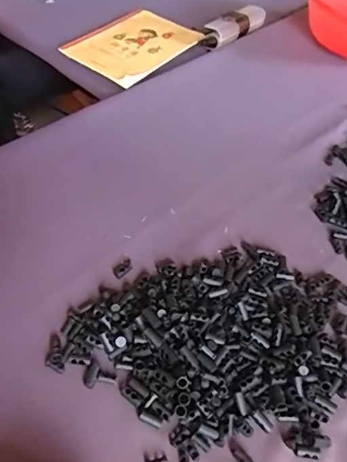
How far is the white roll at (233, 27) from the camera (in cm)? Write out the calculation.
Opposite edges: (200, 42), (265, 11)
Physical size ~ 12.4 cm
Apparent size = sqrt((265 - 200)**2 + (42 - 11)**2) = 72 px
Focal length ~ 440 px
Distance from the camera = focal length * physical size / apparent size = 440 * 12.4 / 72 = 75.8 cm
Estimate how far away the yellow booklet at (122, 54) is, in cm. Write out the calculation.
Opposite edges: (59, 50), (204, 34)
Physical size ~ 24.3 cm
Apparent size = sqrt((204 - 59)**2 + (50 - 34)**2) = 146 px
Distance from the camera = focal length * physical size / apparent size = 440 * 24.3 / 146 = 73.2 cm
